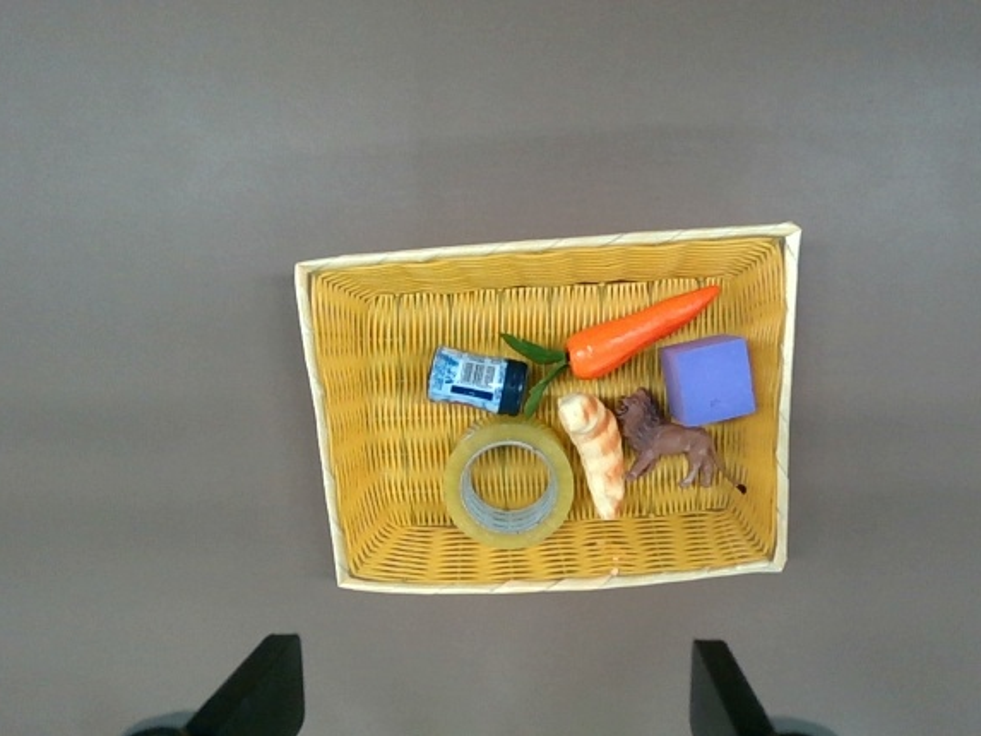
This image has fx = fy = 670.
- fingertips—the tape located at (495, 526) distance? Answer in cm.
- 41.6 cm.
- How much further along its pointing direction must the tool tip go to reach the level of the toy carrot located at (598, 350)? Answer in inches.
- 15.5 in in the pointing direction.
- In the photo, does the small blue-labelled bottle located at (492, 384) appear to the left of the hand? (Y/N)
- Y
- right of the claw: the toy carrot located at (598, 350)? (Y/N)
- Y
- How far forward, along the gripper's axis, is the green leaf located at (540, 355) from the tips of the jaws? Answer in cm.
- That'd be 40.9 cm.
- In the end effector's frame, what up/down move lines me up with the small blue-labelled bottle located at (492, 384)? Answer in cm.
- Shift 3.9 cm up.
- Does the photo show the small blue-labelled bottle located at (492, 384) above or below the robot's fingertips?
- In the photo, the small blue-labelled bottle located at (492, 384) is above the robot's fingertips.
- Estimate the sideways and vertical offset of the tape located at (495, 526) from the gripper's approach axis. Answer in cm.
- The gripper should go 3.0 cm left and 8.6 cm down.
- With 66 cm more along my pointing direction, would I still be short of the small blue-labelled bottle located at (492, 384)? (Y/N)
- N
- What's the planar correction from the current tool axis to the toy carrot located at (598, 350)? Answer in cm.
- Go 5.7 cm right and 6.7 cm up.
